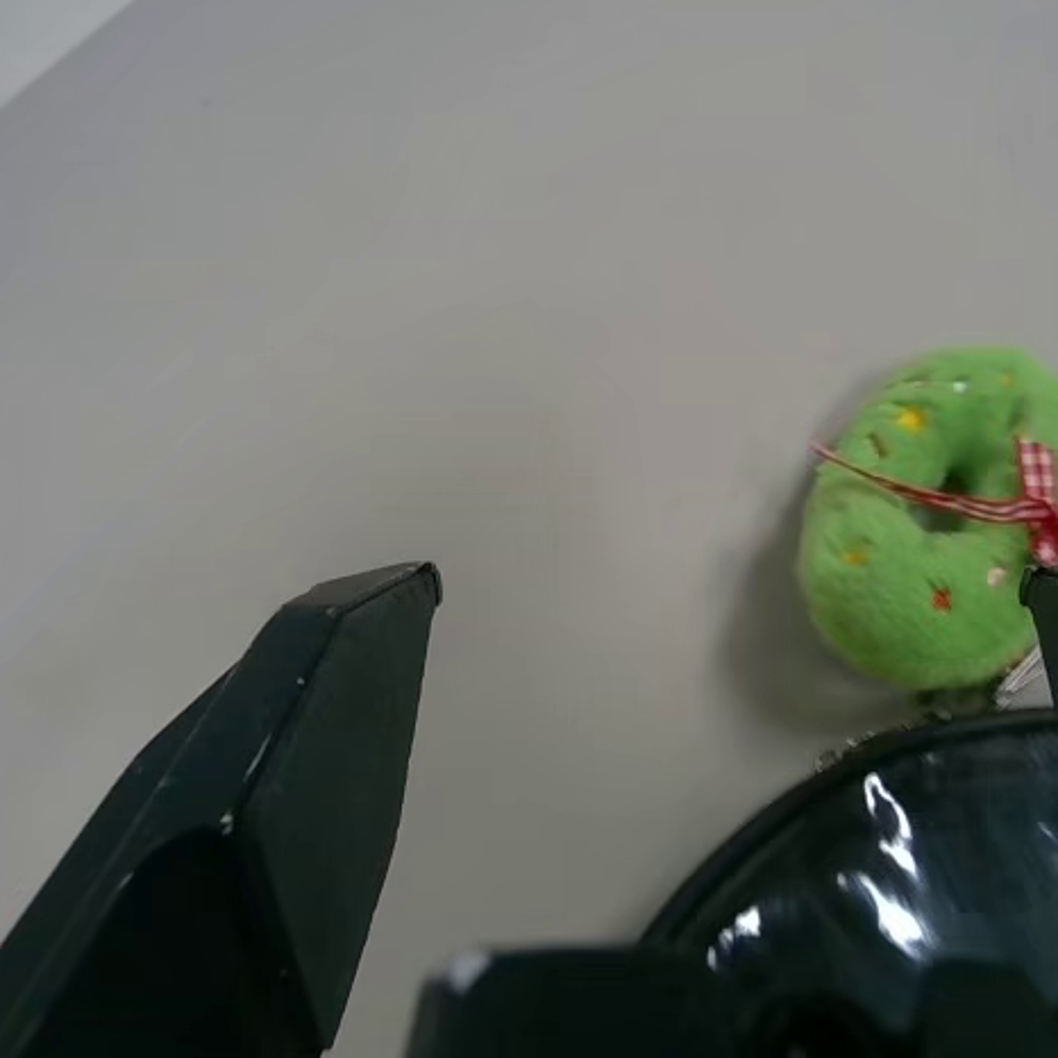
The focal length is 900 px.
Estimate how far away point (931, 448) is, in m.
0.166
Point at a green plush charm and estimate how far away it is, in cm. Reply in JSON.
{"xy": [911, 582], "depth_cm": 15.0}
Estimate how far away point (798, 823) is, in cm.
14.2
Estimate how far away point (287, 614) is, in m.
0.077
